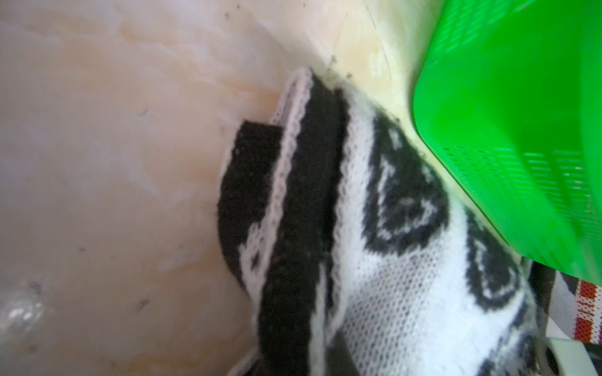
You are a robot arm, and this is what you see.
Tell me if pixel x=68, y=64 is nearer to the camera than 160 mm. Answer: yes
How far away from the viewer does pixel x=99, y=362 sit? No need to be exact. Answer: ~77 mm
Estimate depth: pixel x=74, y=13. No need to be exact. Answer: ~70 mm
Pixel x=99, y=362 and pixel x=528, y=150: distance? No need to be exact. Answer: ~218 mm
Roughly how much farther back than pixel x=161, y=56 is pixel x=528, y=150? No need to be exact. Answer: ~34 mm
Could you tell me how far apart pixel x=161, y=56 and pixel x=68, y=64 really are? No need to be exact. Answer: ~27 mm
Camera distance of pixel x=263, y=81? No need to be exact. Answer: ~104 mm
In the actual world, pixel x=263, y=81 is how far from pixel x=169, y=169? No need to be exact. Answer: ~57 mm
